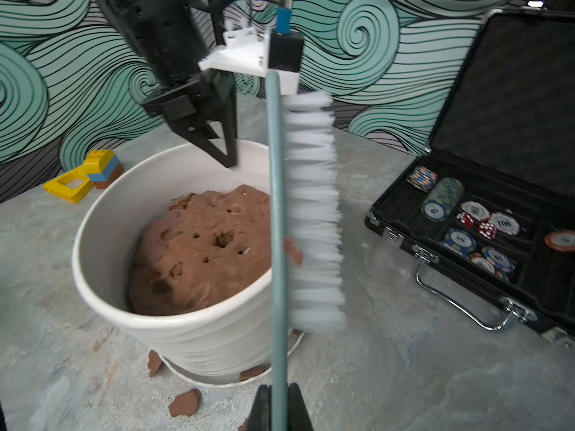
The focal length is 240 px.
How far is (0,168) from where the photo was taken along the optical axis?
459mm

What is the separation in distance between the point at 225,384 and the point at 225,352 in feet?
0.318

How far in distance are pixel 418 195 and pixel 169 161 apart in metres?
0.348

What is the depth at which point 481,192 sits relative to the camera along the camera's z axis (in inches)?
14.85

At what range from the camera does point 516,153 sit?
1.333ft

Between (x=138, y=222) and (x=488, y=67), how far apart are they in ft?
1.772

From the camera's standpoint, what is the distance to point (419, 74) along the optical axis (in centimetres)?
48.2

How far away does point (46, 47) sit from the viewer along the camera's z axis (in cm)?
45.4

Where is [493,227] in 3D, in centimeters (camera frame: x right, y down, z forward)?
(27.8, 1.5, 34.6)

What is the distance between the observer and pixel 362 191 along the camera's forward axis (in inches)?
15.98

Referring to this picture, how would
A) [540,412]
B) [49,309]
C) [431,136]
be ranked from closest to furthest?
1. [540,412]
2. [49,309]
3. [431,136]

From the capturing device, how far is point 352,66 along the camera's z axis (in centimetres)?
55.8

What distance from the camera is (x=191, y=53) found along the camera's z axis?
7.60 inches

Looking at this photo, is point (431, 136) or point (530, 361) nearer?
point (530, 361)

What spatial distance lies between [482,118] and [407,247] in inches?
10.32

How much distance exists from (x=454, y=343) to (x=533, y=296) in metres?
0.095

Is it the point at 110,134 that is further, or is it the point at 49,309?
the point at 110,134

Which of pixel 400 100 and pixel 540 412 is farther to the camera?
pixel 400 100

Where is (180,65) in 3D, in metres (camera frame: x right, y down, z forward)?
(-0.089, -0.115, 0.193)

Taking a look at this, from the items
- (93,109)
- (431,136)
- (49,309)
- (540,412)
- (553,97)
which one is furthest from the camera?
(93,109)

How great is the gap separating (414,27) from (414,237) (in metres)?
0.370

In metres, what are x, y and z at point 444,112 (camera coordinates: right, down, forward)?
(0.283, -0.175, 0.455)

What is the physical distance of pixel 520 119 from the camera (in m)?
0.399
